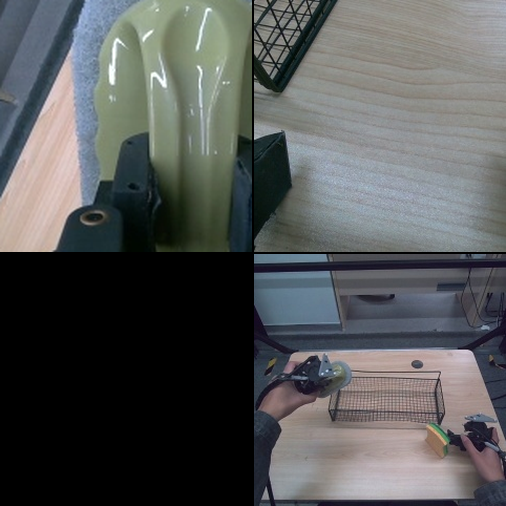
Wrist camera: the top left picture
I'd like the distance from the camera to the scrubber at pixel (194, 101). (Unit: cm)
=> roughly 8.5 centimeters
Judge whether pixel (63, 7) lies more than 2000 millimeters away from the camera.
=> nope
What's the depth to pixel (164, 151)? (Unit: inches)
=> roughly 3.4 inches
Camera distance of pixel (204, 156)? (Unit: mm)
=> roughly 85 millimeters
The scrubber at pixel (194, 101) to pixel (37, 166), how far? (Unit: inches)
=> roughly 15.2 inches
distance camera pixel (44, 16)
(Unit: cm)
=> roughly 156.0 centimeters
